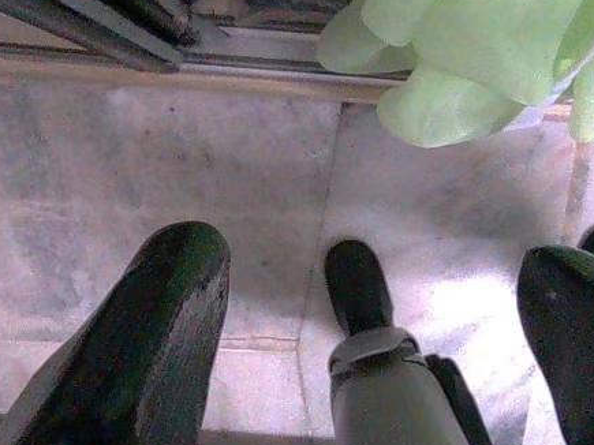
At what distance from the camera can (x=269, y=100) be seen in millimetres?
625

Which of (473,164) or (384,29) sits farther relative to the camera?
(473,164)

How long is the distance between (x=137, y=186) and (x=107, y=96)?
10.7 centimetres

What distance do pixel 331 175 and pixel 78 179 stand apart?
297 mm

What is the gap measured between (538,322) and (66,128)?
66.0 cm

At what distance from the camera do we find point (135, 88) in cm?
64.3

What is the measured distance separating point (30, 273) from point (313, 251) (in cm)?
34.9

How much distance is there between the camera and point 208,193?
0.657 meters

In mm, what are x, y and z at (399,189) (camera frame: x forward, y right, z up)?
(640, 119, 38)

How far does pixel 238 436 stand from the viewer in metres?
0.706

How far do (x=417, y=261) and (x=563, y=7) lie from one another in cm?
49.1

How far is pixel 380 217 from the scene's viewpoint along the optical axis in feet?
2.152

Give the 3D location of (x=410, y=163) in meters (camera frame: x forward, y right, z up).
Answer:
(0.628, 0.129, 0.067)

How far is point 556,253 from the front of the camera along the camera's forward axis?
0.292ft

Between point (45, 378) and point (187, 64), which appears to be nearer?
point (45, 378)

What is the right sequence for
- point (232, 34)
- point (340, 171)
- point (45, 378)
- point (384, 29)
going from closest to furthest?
point (45, 378)
point (384, 29)
point (232, 34)
point (340, 171)

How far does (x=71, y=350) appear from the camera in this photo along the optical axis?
0.067 metres

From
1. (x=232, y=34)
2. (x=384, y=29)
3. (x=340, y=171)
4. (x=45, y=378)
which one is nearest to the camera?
(x=45, y=378)

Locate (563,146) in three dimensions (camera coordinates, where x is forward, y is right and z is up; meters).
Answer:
(0.594, 0.294, 0.084)

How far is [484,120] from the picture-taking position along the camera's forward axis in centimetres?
31.3

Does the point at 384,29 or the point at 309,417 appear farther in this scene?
the point at 309,417

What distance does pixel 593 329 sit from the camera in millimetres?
75

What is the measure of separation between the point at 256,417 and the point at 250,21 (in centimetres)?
46.1
